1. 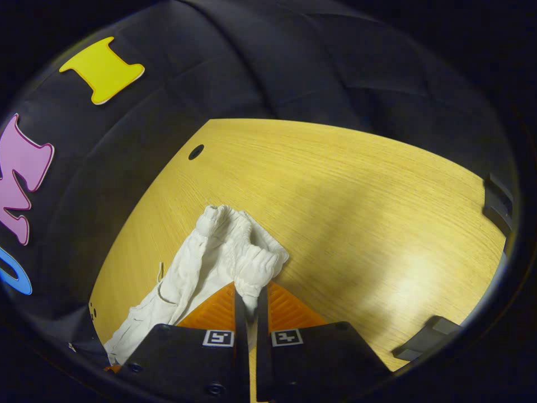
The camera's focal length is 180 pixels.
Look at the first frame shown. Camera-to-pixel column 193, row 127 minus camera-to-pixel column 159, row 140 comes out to 2.9 inches.
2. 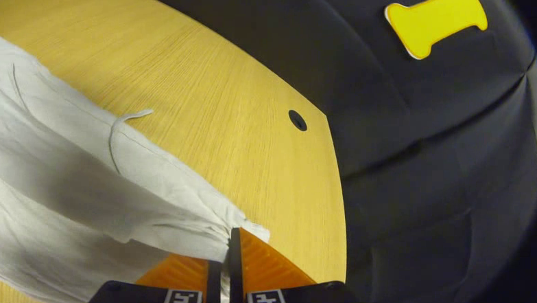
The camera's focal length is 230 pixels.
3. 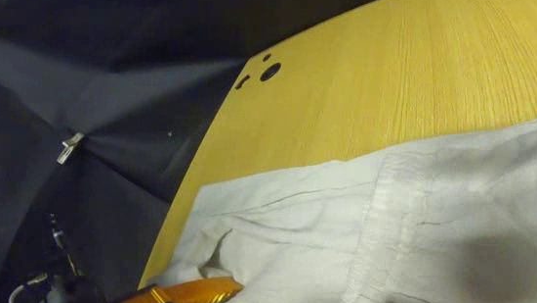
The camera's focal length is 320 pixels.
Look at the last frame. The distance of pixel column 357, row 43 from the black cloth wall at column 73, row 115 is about 28.7 inches.
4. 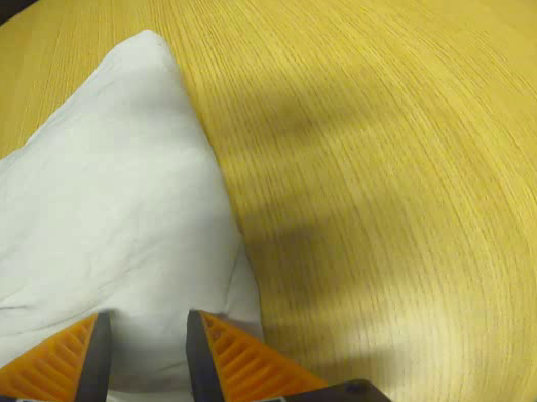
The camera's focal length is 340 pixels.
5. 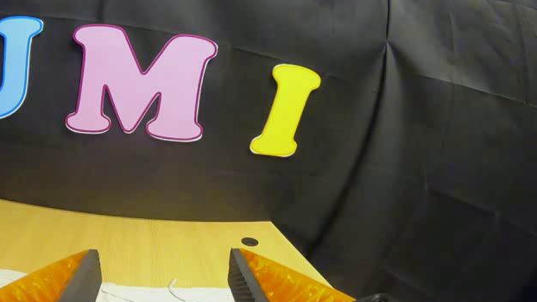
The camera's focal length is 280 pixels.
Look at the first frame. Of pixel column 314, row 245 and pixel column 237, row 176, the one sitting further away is pixel column 237, row 176.
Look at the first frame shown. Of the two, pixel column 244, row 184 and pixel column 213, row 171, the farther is pixel column 213, row 171.
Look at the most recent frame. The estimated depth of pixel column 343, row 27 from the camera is 29.3 inches.
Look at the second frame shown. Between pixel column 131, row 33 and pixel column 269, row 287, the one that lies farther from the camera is pixel column 131, row 33.
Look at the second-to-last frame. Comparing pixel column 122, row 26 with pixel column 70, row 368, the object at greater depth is pixel column 122, row 26.
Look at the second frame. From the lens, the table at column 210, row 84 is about 12.2 inches away.
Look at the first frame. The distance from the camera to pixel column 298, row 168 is 9.8 inches.
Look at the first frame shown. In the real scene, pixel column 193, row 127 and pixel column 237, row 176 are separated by 14.7 inches, point to point.
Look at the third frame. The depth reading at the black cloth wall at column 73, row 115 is 29.0 inches.
